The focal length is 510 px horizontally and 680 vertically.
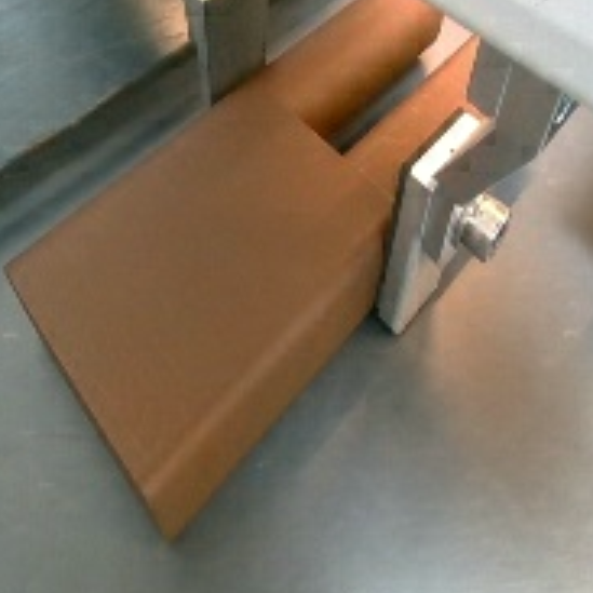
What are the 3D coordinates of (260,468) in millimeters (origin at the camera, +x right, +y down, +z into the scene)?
(-8, 30, 118)

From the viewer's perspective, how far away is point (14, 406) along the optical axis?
4.79 inches

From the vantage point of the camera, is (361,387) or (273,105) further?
(273,105)

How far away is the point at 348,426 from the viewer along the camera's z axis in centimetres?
12.3

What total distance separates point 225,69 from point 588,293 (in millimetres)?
117

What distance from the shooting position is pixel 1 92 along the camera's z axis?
0.474 feet

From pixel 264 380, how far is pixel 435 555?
0.047 meters

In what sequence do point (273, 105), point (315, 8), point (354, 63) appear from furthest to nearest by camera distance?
point (315, 8), point (354, 63), point (273, 105)

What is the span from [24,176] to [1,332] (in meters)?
0.042

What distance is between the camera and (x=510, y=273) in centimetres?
14.7

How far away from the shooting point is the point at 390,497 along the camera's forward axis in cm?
11.6

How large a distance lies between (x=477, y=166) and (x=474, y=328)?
36 mm

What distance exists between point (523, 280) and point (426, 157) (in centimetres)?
5.2

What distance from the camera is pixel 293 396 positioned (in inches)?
4.91

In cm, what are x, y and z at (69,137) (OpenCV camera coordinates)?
(-7.2, -3.8, 15.8)

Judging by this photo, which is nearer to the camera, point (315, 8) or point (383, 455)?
point (383, 455)

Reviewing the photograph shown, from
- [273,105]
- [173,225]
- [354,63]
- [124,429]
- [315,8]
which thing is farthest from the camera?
[315,8]

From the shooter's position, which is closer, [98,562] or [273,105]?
[98,562]

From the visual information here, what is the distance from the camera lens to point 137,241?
0.404 feet

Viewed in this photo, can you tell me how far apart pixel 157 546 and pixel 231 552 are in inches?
0.64

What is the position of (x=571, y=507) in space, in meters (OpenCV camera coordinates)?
(0.063, 0.036, 0.116)

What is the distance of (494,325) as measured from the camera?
0.453ft

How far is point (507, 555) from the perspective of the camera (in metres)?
0.111
